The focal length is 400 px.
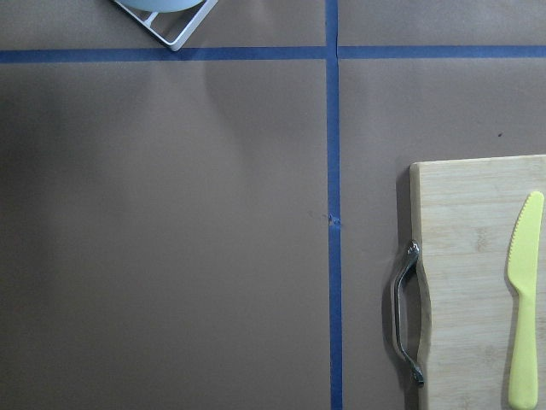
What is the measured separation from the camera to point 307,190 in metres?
0.316

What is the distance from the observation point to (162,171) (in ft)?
1.022

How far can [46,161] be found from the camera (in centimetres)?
30.8

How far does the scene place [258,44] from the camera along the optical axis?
311mm

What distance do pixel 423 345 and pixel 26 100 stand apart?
36.5cm

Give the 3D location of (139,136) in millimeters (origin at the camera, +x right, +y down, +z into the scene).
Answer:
(-105, -55, 310)

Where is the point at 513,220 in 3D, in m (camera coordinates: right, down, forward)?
(0.185, 0.010, 0.306)

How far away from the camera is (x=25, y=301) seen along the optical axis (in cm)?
30.9

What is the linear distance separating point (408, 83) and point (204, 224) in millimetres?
197

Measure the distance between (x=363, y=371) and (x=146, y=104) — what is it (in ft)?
0.899

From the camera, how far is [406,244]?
0.320 metres

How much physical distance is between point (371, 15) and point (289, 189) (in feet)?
0.497

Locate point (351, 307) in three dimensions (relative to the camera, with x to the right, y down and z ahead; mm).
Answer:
(63, 81, 320)

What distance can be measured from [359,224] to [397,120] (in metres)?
0.088

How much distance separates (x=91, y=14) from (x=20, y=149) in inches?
4.68

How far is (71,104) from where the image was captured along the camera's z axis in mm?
307

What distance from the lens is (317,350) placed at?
1.050 feet

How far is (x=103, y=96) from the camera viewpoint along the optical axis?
0.308m
